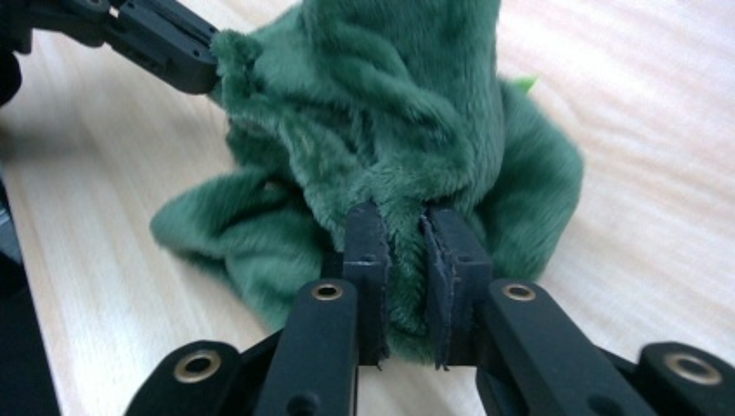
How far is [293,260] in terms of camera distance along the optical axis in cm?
11.0

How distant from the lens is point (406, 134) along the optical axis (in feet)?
0.332

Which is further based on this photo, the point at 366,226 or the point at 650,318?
the point at 650,318

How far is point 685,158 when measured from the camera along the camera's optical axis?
0.514 ft

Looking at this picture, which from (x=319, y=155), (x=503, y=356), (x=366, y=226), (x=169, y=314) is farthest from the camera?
(x=169, y=314)

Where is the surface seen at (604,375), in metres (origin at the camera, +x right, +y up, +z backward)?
(0.030, -0.021, -0.047)

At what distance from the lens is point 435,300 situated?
0.080 meters

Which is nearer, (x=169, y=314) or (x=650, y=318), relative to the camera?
(x=650, y=318)

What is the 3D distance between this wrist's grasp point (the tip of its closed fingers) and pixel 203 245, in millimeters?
64

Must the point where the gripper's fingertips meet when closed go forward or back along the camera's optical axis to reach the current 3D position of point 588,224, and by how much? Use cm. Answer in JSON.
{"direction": "forward", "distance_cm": 3.7}

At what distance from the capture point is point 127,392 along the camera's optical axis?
144 mm

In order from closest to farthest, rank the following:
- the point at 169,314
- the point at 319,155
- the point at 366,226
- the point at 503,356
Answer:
the point at 503,356, the point at 366,226, the point at 319,155, the point at 169,314

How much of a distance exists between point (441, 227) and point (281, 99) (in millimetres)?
71

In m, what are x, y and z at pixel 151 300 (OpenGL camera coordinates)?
(-0.094, -0.041, -0.163)

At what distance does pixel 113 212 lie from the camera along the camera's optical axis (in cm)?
19.4

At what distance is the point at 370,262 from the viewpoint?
0.074 meters

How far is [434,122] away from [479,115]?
0.013 m

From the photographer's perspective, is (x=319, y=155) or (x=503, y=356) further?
(x=319, y=155)

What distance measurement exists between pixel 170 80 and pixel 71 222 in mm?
97

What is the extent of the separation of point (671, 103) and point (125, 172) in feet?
0.910

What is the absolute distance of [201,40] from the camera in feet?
0.529

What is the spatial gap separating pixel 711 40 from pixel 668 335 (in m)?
0.158

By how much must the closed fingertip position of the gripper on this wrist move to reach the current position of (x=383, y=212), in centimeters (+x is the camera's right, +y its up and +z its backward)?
(-0.4, 0.5, 1.7)

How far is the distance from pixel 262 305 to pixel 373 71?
7.7cm

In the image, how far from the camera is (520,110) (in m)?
0.115

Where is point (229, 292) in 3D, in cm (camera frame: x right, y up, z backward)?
(-5.8, -3.6, -15.9)

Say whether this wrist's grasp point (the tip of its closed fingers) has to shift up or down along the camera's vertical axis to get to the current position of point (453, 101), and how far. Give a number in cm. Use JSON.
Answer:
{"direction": "up", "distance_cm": 3.5}
